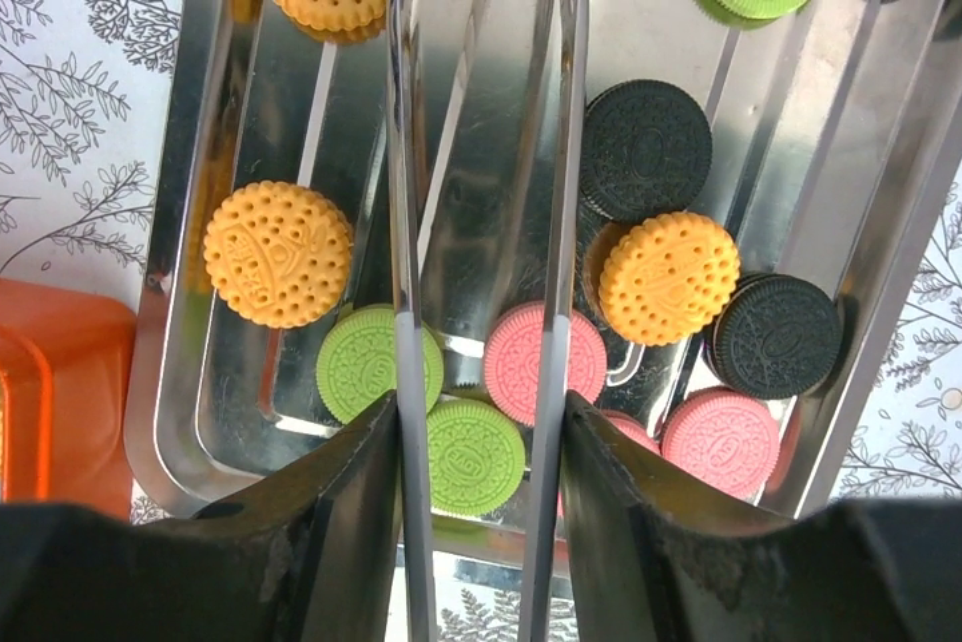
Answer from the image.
Prompt: How far does the TCP still need to travel forward to reach the level of the shiny steel tray at (187, 161)? (Unit: metres) Just the number.
Response: 0.083

Prompt: What's the approach-axis offset to the cookies at (668, 277) from the fingertips? (Unit: metres) Just the number.
Response: 0.053

Prompt: is the shiny steel tray at (187, 161) left of the jaws
(yes/no)
Response: Yes

